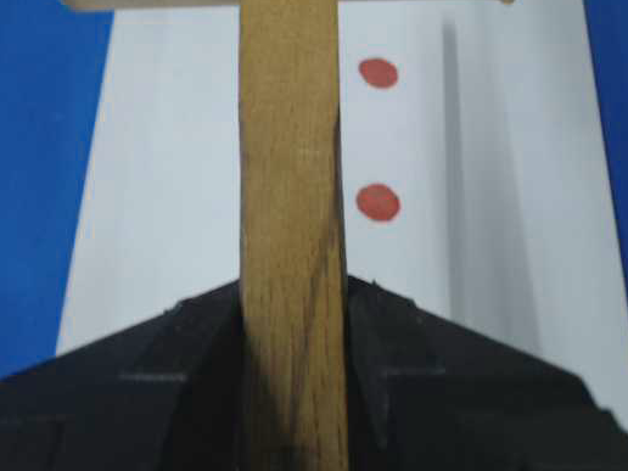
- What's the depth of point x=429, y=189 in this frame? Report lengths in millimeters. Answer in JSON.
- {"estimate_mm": 317}
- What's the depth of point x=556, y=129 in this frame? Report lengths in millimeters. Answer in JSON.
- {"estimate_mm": 358}
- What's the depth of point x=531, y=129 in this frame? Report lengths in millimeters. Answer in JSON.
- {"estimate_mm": 355}
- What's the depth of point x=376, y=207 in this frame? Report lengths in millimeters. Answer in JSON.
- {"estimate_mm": 305}
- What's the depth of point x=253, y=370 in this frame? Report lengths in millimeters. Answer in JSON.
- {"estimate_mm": 129}
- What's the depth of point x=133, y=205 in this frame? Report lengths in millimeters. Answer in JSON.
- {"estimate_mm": 305}
